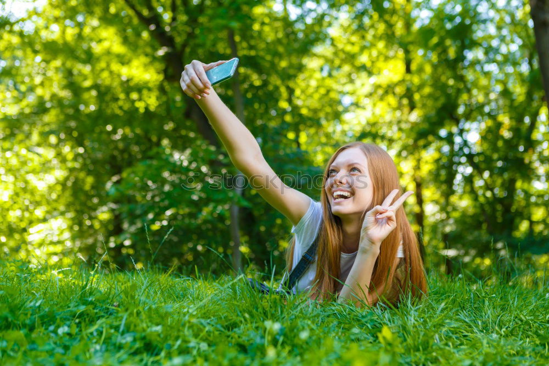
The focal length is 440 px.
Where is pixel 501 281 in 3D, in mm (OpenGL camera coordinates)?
(1707, -741, -3303)

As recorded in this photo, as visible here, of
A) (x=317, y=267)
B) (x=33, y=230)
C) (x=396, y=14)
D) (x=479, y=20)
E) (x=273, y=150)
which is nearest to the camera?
(x=317, y=267)

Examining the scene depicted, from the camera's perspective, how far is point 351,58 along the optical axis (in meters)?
12.0

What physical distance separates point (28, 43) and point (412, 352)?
32.6 feet

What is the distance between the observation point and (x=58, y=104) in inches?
377

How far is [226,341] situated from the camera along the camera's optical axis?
1.80 meters

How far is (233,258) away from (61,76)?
6755mm

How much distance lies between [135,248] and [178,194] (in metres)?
1.64

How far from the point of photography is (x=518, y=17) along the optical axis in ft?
34.6

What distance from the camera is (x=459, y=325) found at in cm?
219

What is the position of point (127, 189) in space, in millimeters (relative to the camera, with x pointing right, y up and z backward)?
(-2327, -100, -6957)

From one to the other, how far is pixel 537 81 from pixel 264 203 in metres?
6.39

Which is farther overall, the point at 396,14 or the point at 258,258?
the point at 396,14

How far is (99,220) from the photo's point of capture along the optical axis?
10.3 meters

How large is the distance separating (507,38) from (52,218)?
11.3 metres

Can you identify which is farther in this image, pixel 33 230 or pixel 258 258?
pixel 258 258

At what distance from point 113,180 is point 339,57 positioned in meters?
6.93

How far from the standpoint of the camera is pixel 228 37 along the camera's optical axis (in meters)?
7.30

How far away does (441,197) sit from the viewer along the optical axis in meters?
12.0

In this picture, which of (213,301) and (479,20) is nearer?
(213,301)

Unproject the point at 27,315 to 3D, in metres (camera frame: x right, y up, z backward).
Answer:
(-1.08, -0.58, -1.93)

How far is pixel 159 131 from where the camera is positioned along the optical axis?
9.80 meters

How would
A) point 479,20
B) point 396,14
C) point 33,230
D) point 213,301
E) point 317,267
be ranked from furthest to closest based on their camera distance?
point 396,14 → point 479,20 → point 33,230 → point 317,267 → point 213,301
